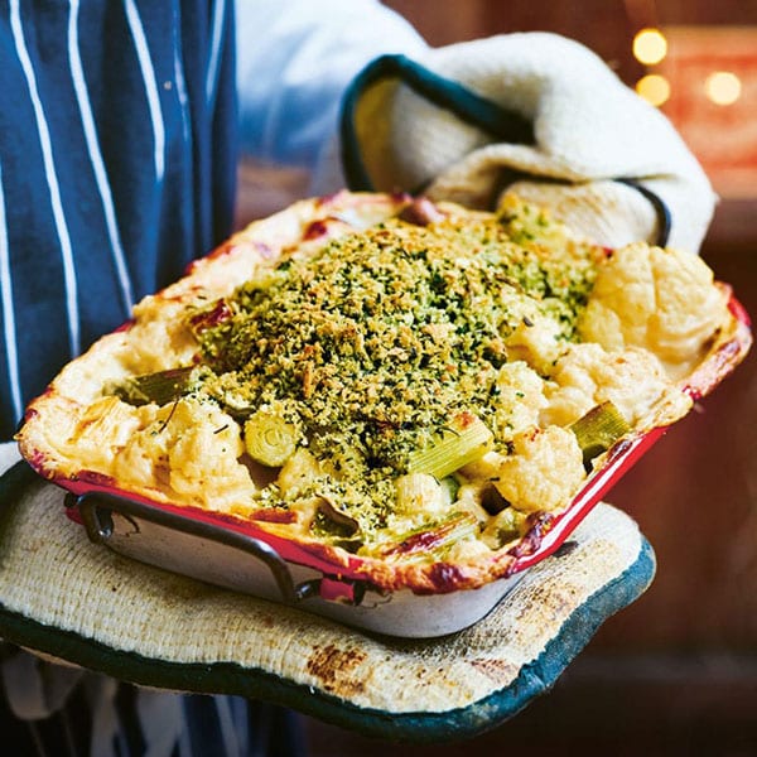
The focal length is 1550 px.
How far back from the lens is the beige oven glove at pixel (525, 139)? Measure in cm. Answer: 80.5
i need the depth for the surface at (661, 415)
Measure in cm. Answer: 61.1
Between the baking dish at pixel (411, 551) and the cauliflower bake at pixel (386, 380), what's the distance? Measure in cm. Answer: 8.2
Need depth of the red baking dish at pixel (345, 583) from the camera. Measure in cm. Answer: 54.3
